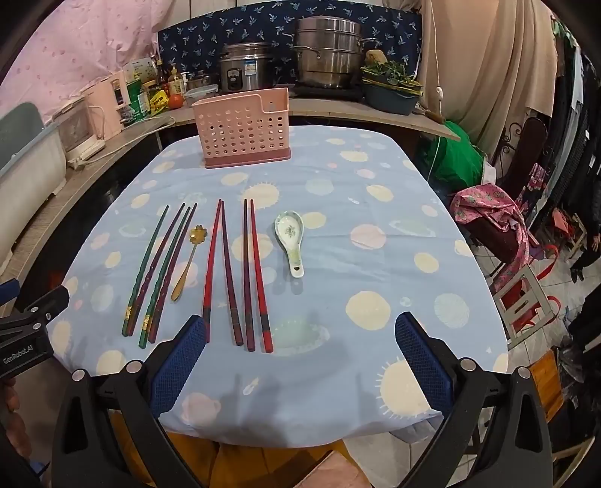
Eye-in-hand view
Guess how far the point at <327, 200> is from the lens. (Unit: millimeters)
353 mm

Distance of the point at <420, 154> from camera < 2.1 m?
yep

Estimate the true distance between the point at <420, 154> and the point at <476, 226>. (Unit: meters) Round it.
0.40 m

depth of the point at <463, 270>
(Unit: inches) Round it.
10 in

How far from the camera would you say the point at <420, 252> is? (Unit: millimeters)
283 mm

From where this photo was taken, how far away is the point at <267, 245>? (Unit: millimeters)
294 mm

